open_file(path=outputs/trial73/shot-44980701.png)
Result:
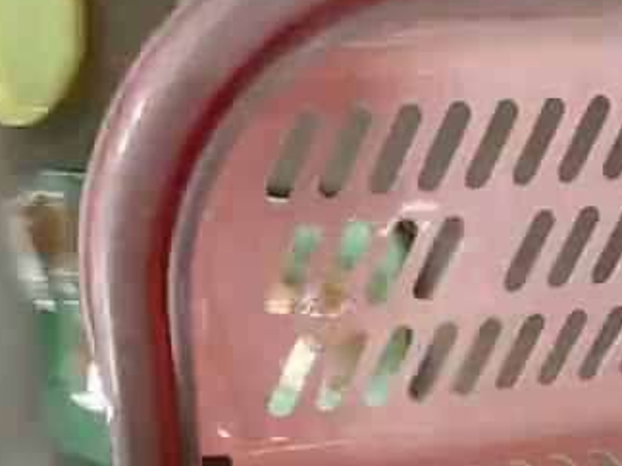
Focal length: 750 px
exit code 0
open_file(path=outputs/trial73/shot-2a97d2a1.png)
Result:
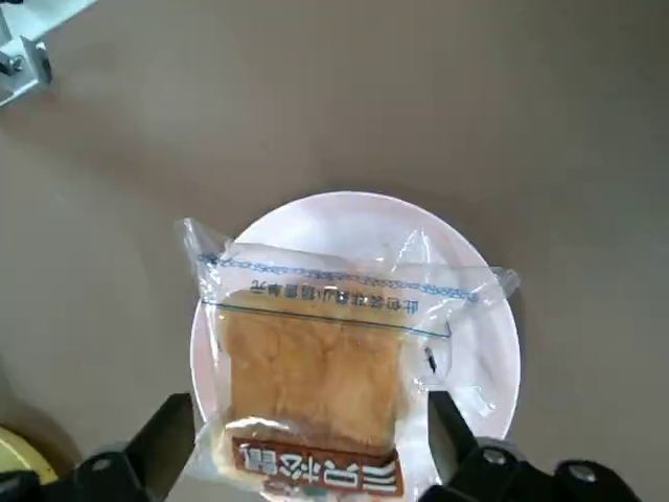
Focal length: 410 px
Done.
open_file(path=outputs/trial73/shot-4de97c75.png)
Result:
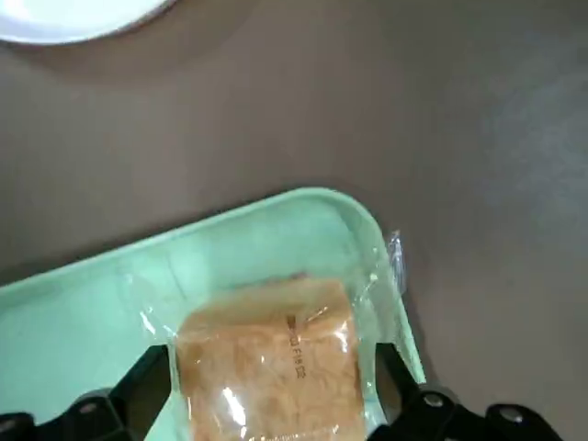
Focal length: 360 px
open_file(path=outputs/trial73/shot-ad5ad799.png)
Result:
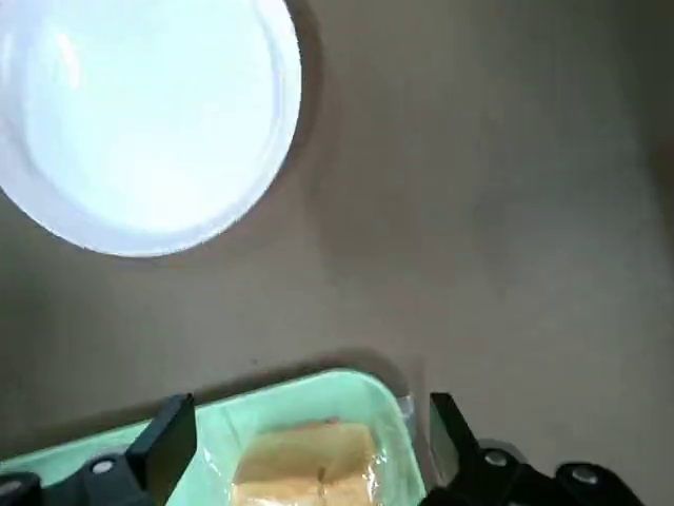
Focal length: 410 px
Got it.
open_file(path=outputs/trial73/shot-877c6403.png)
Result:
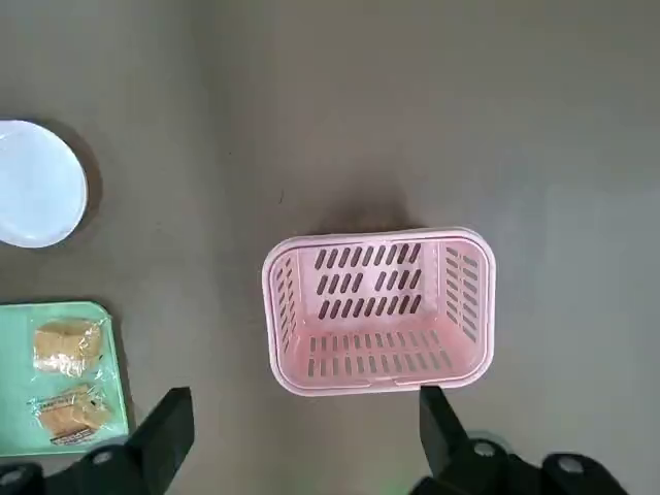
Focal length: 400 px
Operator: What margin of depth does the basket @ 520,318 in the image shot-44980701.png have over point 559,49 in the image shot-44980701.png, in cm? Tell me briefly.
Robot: Roughly 4.4 cm.
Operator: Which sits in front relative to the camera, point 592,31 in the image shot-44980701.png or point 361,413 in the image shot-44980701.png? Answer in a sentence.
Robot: Point 592,31 in the image shot-44980701.png is nearer.
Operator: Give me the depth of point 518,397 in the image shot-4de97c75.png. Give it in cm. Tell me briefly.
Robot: About 18.6 cm.
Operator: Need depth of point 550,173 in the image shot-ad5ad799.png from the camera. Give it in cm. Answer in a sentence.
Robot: The depth is 22.6 cm.
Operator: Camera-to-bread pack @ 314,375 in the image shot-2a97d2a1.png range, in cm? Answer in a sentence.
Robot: I'd say 17.8 cm.
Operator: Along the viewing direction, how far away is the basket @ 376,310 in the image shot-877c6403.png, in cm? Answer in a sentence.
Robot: The depth is 62.5 cm.
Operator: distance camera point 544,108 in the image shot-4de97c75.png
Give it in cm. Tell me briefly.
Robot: About 17.1 cm.
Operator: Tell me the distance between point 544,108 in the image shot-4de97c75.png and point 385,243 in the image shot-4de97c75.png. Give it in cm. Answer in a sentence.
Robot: They're about 10.0 cm apart.
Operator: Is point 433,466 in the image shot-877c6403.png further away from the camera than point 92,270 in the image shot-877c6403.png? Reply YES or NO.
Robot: NO.
